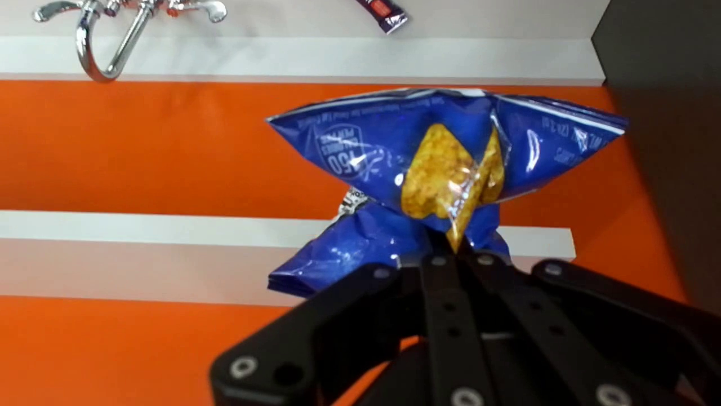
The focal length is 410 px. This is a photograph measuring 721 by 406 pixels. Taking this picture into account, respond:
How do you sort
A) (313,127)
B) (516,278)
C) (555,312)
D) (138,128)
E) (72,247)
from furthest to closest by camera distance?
(138,128) > (72,247) > (313,127) > (516,278) > (555,312)

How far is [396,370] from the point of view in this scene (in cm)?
8.8

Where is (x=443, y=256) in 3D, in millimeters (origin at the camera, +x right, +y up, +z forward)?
(26, -16, 131)

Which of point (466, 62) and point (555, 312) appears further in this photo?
point (466, 62)

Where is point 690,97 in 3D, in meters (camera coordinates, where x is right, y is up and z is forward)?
(0.345, 0.113, 0.436)

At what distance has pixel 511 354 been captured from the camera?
91 millimetres

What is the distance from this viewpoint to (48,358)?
42.3cm

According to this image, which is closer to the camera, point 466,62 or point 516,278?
point 516,278

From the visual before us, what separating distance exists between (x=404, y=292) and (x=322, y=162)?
53 millimetres

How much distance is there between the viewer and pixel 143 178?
0.539m

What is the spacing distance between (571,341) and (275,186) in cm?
47.4

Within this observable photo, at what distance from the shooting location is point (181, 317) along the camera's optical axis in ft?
1.445

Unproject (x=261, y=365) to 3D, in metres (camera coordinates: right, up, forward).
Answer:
(-0.021, -0.034, 0.087)

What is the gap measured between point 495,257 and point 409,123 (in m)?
0.052

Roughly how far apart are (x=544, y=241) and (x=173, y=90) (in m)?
0.550

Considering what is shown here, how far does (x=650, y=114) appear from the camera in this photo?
1.653ft

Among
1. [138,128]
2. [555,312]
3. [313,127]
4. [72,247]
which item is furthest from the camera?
[138,128]

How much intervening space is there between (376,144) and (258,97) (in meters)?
0.512

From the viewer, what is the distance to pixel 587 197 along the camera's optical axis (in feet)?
1.693

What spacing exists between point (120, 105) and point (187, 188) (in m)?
0.190

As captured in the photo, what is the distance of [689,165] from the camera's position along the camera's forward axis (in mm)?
441

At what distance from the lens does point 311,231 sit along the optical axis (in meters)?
0.329

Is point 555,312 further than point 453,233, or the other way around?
point 453,233
